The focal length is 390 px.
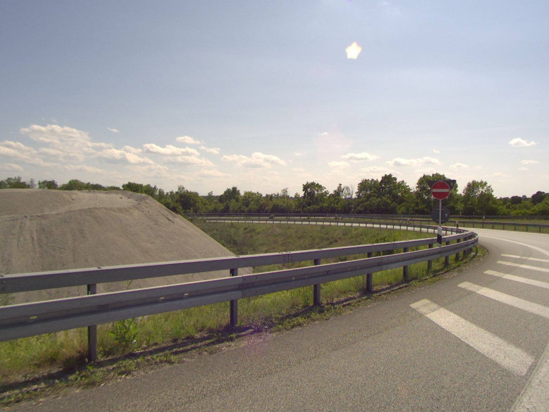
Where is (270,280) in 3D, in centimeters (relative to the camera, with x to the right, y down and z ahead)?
(-39, 740, 3955)

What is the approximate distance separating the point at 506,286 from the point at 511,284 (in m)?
0.31

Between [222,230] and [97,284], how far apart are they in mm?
40921

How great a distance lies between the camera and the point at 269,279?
1426 inches

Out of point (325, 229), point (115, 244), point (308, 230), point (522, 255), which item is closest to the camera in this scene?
point (522, 255)

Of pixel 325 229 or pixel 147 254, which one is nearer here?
pixel 147 254

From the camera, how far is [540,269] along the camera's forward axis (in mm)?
11394

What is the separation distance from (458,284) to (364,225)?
5187 centimetres

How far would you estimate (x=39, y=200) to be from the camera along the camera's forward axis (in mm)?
40418

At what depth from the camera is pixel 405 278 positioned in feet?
31.8

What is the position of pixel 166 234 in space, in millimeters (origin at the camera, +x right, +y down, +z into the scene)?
(-10948, 2763, 38681)

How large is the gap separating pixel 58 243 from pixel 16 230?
3.65 metres

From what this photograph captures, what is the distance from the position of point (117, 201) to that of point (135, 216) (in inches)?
373

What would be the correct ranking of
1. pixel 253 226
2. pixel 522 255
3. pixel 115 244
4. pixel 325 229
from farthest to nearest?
pixel 253 226, pixel 325 229, pixel 115 244, pixel 522 255

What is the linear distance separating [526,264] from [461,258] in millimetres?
2322

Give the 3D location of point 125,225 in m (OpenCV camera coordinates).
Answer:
(-13.92, 1.74, 35.66)

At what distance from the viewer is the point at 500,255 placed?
16142 mm

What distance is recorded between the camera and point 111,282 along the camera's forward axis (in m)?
29.3

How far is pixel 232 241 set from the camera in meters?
66.4

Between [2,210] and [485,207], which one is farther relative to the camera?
[485,207]

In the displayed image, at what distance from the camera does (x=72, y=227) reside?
107 ft

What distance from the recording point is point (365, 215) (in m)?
77.6

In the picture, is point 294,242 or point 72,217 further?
point 294,242
